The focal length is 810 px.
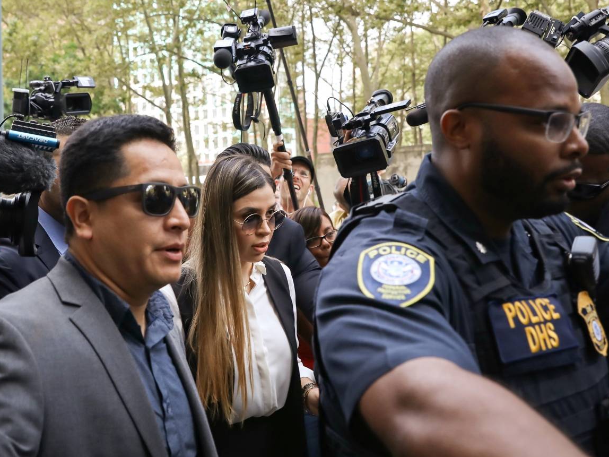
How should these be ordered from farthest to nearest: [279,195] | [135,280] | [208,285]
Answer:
[279,195], [208,285], [135,280]

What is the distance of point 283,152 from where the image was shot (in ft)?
18.6

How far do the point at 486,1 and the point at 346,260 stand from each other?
15786mm

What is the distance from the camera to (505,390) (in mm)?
1321

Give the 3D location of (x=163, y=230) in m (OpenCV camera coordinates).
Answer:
(-0.38, 0.00, 2.18)

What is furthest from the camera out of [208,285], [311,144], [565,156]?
[311,144]

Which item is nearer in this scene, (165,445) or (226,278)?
(165,445)

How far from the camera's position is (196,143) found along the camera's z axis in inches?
1227

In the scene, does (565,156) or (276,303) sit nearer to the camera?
(565,156)

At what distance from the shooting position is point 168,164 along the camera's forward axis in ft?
7.39

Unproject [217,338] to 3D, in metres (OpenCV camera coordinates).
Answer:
(-0.34, 0.44, 3.20)

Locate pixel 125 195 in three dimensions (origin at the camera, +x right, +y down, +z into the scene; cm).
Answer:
(-48, -9, 216)

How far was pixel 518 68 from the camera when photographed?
69.9 inches

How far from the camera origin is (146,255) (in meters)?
2.14

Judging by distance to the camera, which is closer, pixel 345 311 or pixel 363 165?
pixel 345 311

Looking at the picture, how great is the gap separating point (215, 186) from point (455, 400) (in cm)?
252

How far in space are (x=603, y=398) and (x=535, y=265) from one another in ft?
1.15

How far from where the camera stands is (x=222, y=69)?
216 inches

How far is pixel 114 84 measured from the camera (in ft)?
82.6

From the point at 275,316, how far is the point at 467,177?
68.2 inches

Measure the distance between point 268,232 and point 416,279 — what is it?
6.73 ft

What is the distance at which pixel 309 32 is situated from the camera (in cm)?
2529

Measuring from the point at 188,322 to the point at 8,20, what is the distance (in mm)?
22984
